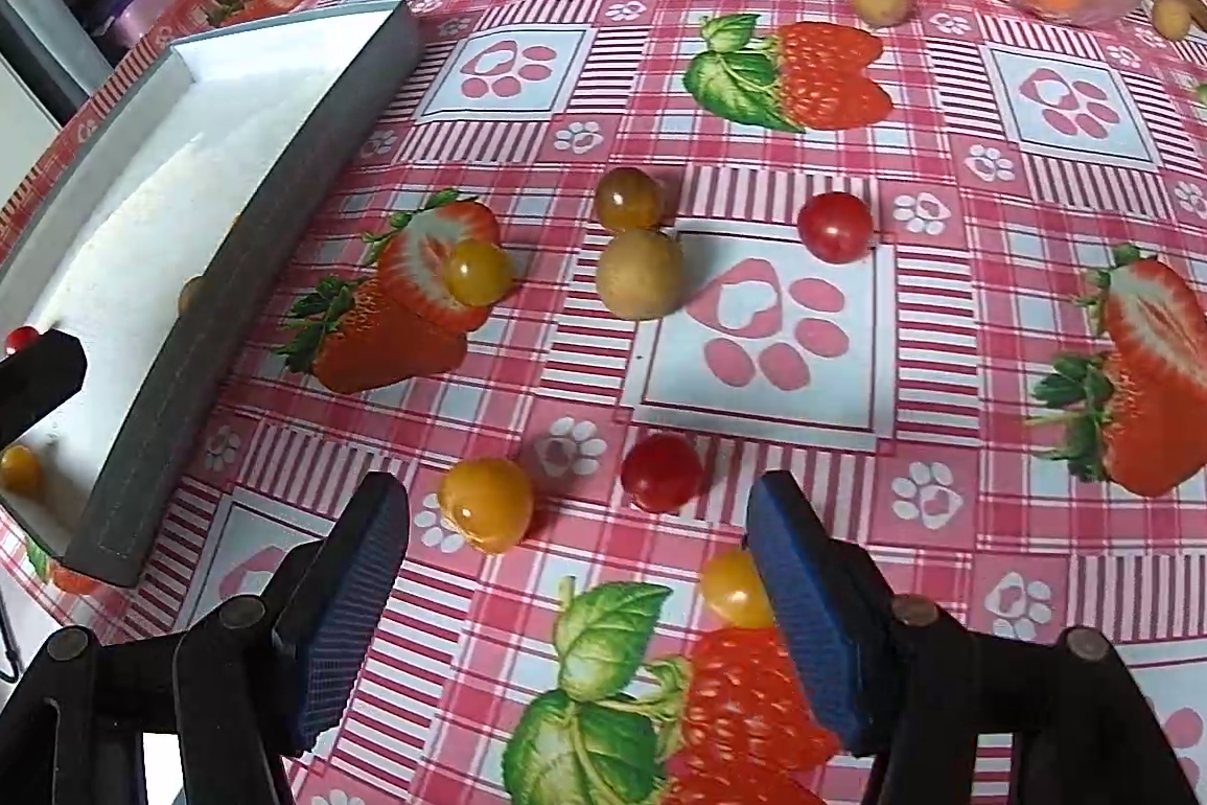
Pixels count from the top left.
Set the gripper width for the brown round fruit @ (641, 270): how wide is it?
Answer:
Approximately 2.5 centimeters.
